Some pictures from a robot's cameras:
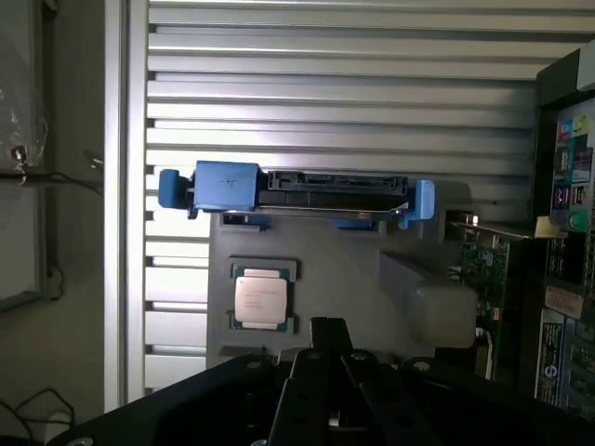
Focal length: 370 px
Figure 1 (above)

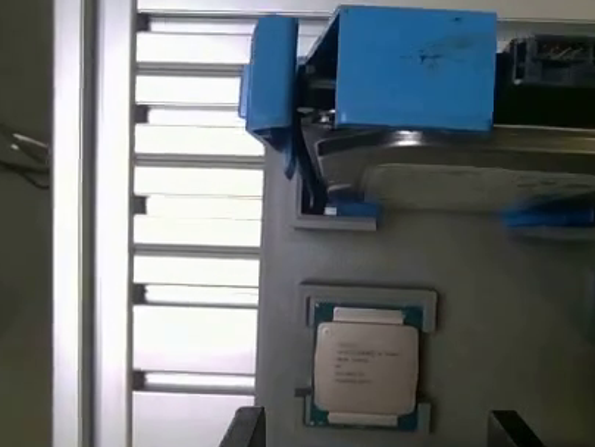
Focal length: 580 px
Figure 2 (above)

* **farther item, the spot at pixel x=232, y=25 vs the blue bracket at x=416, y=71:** the spot at pixel x=232, y=25
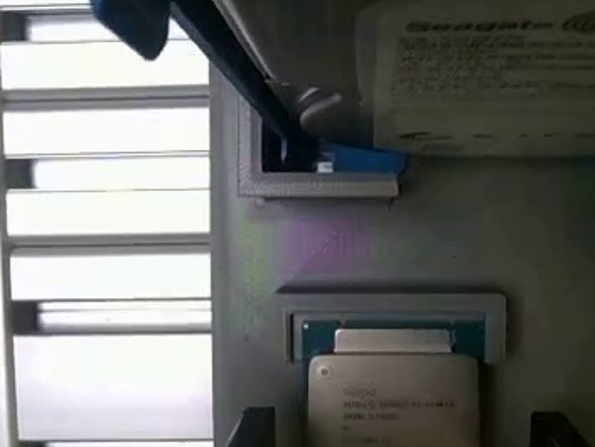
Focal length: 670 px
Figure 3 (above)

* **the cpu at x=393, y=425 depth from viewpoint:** 16.0 centimeters
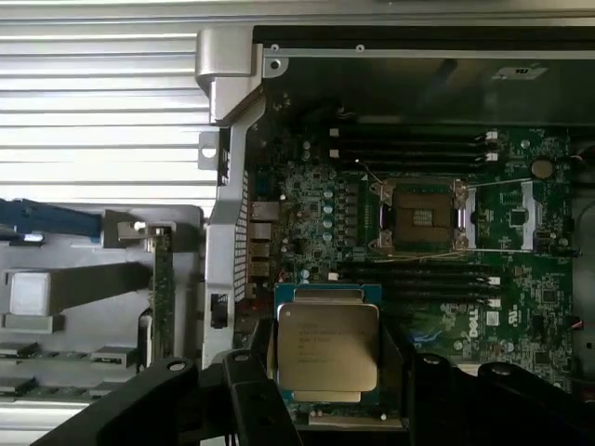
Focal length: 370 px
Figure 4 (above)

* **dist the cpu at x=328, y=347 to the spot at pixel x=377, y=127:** 27.7 centimeters
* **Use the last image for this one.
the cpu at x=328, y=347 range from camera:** 13.3 centimeters
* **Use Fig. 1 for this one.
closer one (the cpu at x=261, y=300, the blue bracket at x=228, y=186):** the blue bracket
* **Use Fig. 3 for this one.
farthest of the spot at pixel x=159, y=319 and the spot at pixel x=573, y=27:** the spot at pixel x=159, y=319
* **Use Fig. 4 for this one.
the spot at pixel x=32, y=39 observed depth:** 40.7 centimeters
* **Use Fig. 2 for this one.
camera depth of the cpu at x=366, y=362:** 23.5 centimeters
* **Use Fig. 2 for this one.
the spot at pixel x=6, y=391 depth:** 111.9 centimeters
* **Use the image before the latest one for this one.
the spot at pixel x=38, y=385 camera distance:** 19.1 centimeters
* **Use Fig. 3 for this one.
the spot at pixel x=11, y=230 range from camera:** 19.1 centimeters
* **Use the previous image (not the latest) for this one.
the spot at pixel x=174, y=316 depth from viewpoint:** 18.6 centimeters
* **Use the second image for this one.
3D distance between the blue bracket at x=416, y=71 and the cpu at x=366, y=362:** 16.2 centimeters
